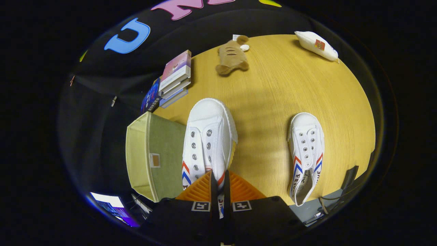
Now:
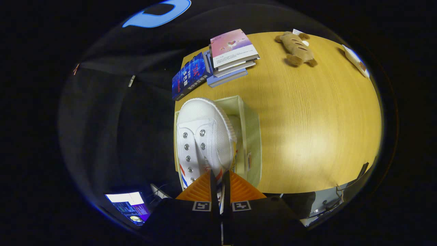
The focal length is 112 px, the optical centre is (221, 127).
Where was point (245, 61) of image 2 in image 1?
[180, 82]
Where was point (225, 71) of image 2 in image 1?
[169, 93]
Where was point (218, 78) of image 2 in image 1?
[166, 100]
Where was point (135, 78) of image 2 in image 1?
[116, 99]
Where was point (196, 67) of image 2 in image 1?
[153, 91]
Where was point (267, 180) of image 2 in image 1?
hidden
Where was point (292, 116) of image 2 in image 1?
hidden
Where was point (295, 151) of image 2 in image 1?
hidden
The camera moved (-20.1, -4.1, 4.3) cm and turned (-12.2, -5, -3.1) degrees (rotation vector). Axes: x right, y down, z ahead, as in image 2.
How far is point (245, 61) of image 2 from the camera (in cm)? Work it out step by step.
Match in image 1: (180, 82)
Lens distortion: too large to triangulate
Depth by eye: about 31.2 cm
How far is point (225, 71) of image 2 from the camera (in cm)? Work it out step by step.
Match in image 1: (169, 93)
Lens distortion: too large to triangulate
Depth by eye: about 36.7 cm
